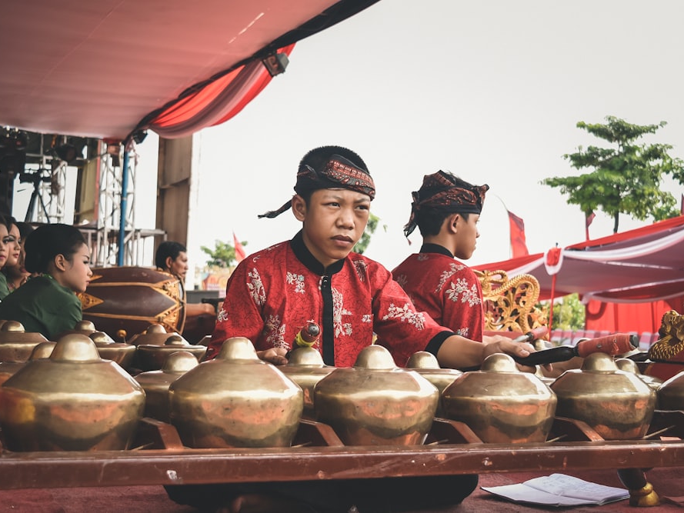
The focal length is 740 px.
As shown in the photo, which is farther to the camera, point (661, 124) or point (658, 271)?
point (661, 124)

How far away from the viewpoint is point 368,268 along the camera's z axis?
7.30 feet

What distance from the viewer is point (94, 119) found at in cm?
653

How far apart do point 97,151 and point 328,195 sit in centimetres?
1493

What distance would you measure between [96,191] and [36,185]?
101 inches

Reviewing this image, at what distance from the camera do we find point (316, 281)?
214 centimetres

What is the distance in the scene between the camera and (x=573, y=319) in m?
22.2

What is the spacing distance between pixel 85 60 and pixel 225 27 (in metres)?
1.21

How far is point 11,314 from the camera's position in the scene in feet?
8.90

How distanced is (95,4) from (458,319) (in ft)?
8.74

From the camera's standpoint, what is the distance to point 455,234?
292 centimetres

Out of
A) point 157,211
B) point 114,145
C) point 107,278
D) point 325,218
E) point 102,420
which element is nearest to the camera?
point 102,420

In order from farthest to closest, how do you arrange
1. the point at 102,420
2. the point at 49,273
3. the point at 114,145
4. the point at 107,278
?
the point at 114,145 > the point at 107,278 > the point at 49,273 > the point at 102,420

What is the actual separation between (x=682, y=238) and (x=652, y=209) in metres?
9.32

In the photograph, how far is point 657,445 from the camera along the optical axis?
1.19m

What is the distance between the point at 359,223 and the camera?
2.04m

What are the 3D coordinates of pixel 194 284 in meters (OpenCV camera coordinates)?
(-3.66, 0.69, 18.38)

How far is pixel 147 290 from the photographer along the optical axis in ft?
13.5

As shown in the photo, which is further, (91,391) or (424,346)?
(424,346)

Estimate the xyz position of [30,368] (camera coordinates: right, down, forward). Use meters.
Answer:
(-0.42, 0.15, 1.01)

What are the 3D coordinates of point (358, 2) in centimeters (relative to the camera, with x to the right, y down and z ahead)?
(9, -128, 373)

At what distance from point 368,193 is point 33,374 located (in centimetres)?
117

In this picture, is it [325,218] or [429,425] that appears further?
[325,218]
